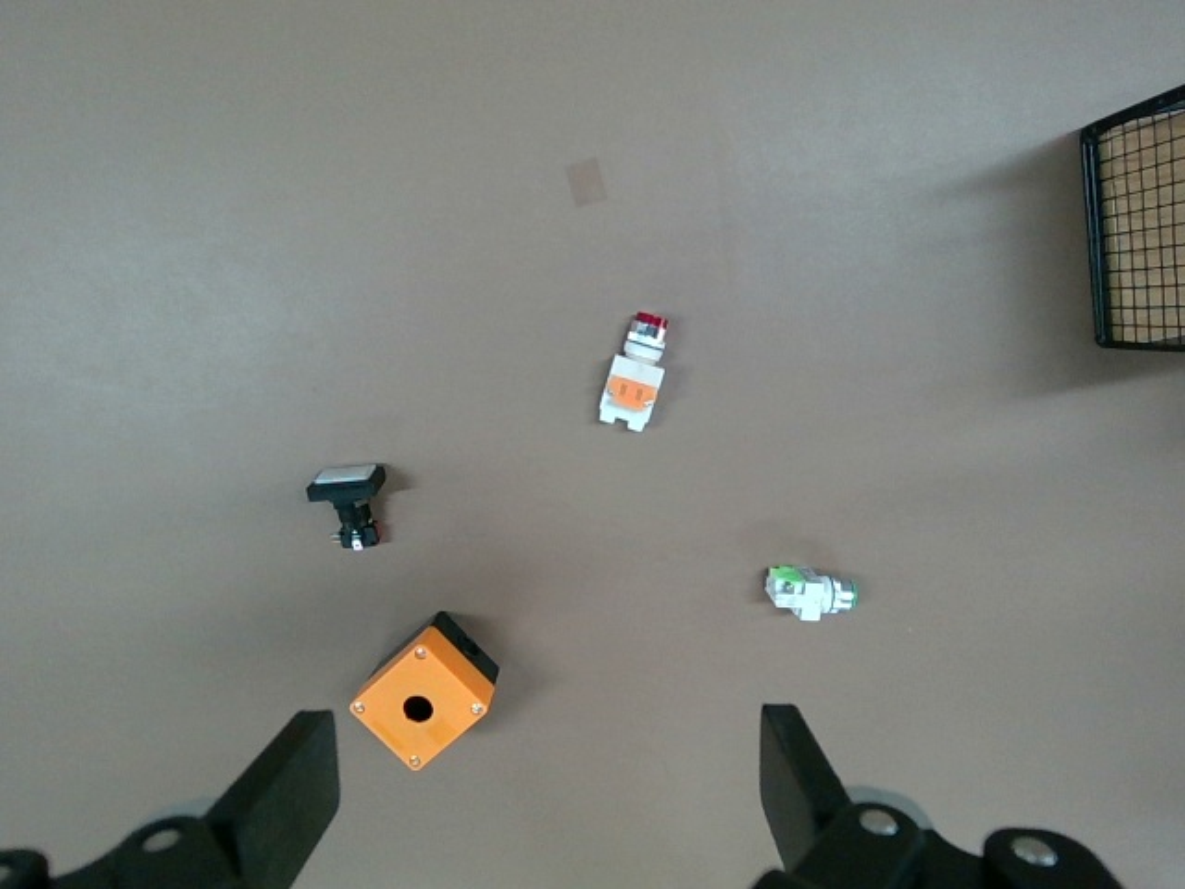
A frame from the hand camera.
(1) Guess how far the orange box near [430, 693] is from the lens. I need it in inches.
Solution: 20 in or so.
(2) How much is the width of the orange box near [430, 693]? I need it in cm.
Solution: About 9 cm across.
